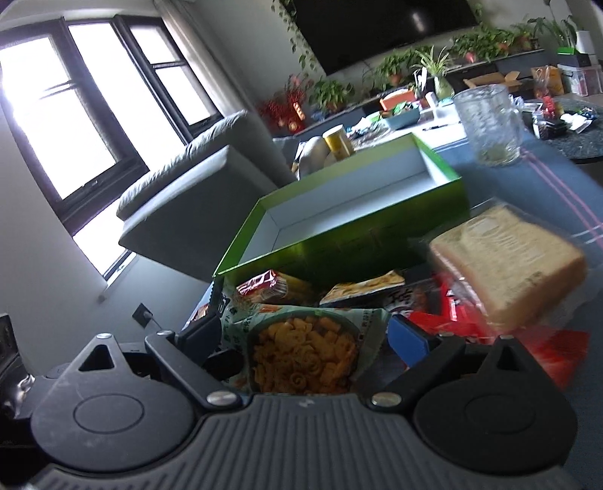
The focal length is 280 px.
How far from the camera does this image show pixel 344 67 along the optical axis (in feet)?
6.825

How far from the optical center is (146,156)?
58.58 inches

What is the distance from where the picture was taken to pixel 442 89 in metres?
0.971

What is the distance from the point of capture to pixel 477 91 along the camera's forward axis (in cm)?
29.1

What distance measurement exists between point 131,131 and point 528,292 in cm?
193.1

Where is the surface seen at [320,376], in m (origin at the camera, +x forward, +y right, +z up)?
(0.124, 0.008, -0.060)

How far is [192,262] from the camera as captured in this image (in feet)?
3.043

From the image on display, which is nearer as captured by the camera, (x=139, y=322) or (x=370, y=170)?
(x=370, y=170)

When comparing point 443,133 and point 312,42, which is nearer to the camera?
point 443,133

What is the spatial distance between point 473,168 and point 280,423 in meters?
0.397

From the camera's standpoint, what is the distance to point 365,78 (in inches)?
82.74

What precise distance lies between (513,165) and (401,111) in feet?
2.608

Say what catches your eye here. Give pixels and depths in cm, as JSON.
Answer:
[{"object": "blurred slab", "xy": [505, 260], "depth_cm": 13.3}]

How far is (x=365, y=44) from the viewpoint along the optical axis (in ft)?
6.260

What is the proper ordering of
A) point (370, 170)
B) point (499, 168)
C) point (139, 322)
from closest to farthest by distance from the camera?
point (499, 168) → point (370, 170) → point (139, 322)

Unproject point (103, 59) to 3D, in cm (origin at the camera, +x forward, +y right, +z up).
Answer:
(121.1, -138.0, 131.9)

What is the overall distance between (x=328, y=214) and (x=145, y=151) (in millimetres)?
1580

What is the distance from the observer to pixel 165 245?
821 mm
